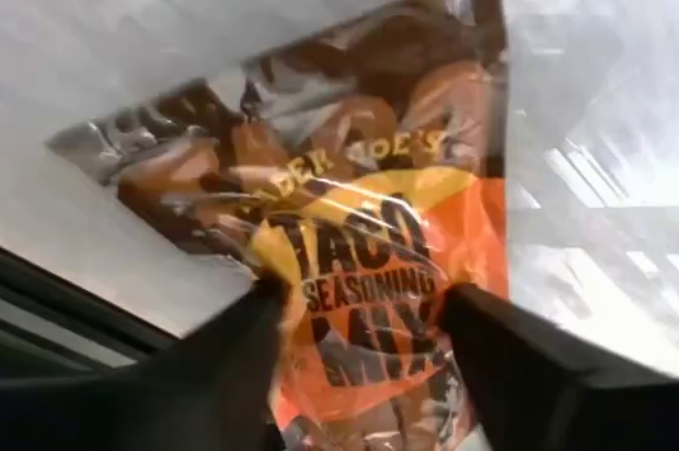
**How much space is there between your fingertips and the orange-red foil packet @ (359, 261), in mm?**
about 18 millimeters

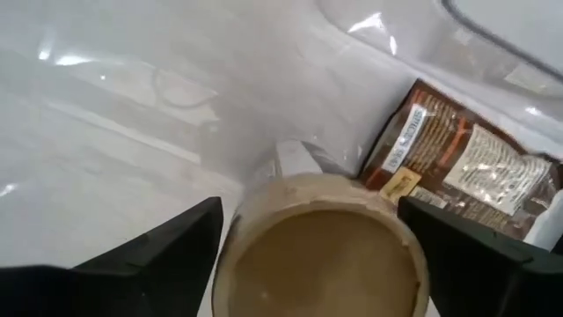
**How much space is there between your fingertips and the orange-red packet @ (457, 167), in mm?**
about 124 millimeters

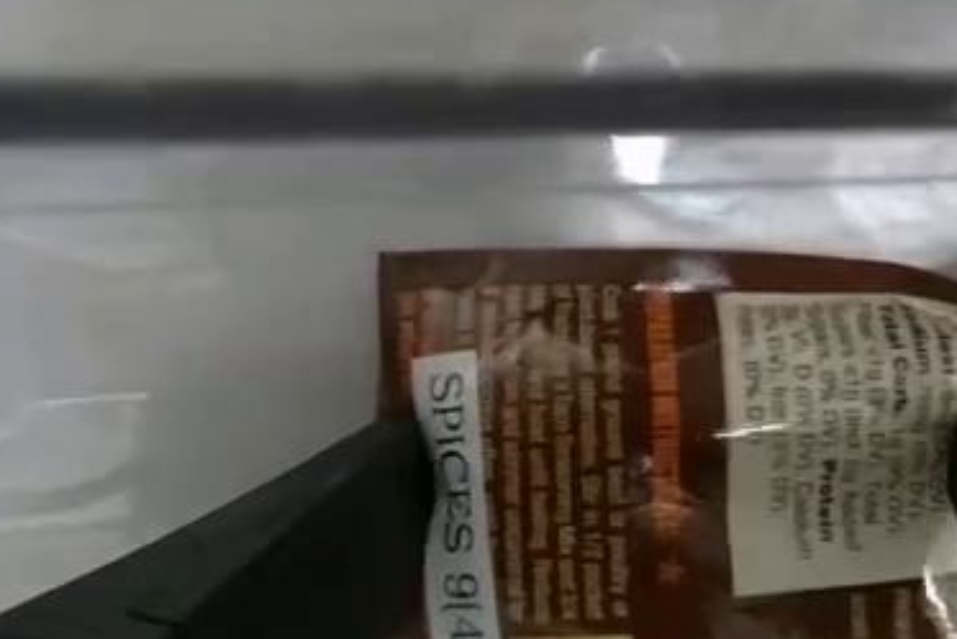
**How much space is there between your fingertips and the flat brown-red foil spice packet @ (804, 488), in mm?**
about 16 millimeters

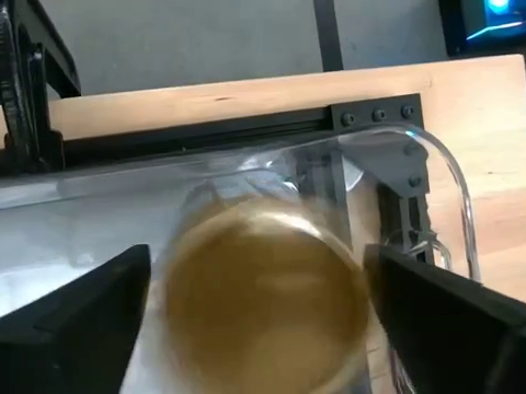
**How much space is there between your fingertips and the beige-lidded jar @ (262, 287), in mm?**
about 9 millimeters

